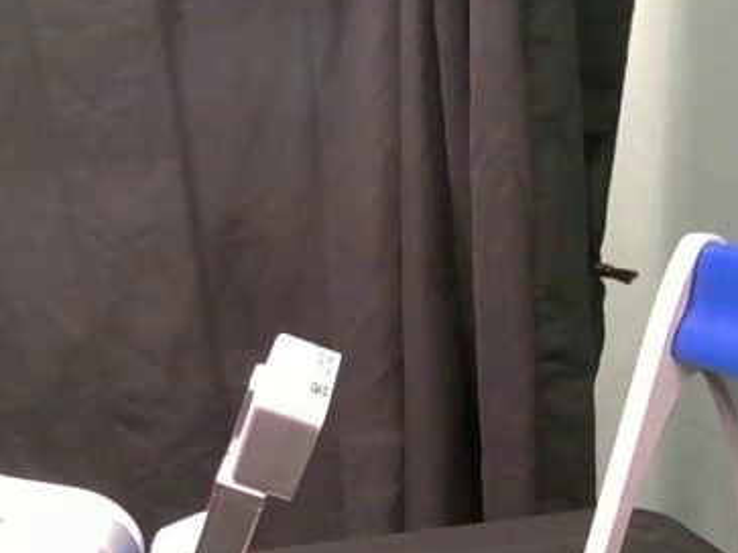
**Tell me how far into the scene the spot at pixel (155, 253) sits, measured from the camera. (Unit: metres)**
1.153 metres

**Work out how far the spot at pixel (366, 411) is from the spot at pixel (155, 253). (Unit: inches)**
14.9 inches

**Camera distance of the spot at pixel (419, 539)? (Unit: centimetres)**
69.0 centimetres

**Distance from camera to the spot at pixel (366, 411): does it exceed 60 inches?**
nope

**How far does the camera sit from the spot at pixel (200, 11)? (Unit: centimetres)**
112.1 centimetres

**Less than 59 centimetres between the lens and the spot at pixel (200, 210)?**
nope

